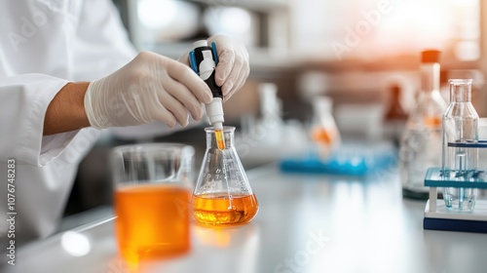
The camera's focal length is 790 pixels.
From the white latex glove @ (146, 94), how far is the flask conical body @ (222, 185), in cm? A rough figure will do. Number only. 16
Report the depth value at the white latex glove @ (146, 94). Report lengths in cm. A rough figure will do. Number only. 98
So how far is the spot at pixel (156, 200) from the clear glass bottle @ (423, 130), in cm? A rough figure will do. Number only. 52
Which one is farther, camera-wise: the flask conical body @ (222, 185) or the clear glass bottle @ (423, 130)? clear glass bottle
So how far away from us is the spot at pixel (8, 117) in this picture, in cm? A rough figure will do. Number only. 103
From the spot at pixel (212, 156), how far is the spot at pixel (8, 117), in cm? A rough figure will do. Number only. 27
